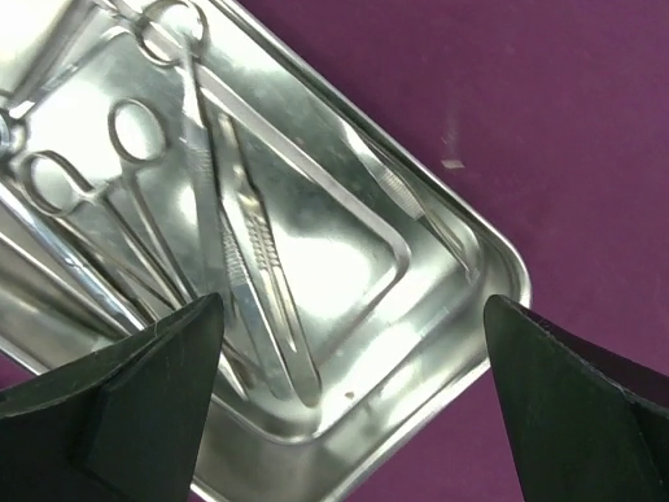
### What's the range from the camera to the spot at (604, 166), in centimeters? Just the number.
19.5

### What's the range from the camera to the spot at (206, 26), in centimeters? Just the number.
19.6

### What's the range from the camera to the spot at (352, 292), in centimeters? Just the number.
22.3

### What's the range from the camera to the spot at (534, 461), in centimeters? Just the number.
10.4

### What's the range from the camera to the spot at (589, 345), in centimeters? Just the number.
9.6

### What's the range from the camera to the spot at (176, 296), in centimeters? Just the number.
23.3

